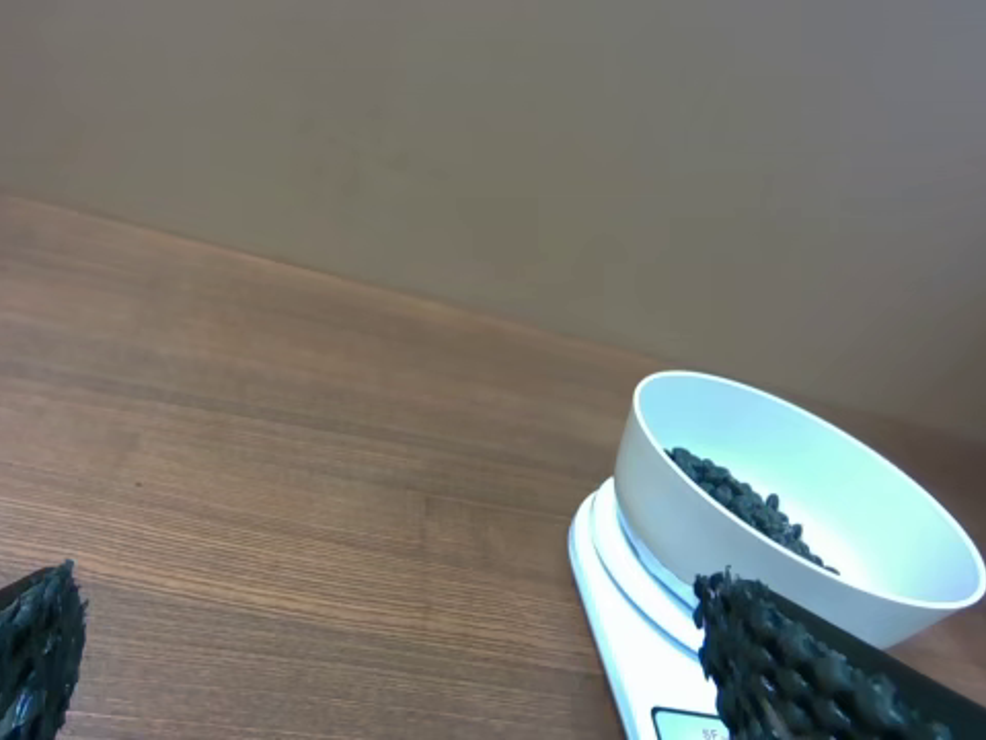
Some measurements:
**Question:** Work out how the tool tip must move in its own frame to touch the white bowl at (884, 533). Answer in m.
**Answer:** right 0.254 / down 0.161 / forward 0.209

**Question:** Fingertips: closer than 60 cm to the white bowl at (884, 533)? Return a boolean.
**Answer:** true

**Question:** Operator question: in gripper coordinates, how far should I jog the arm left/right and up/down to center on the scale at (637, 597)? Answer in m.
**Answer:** right 0.110 / down 0.165

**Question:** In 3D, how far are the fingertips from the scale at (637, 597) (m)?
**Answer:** 0.259

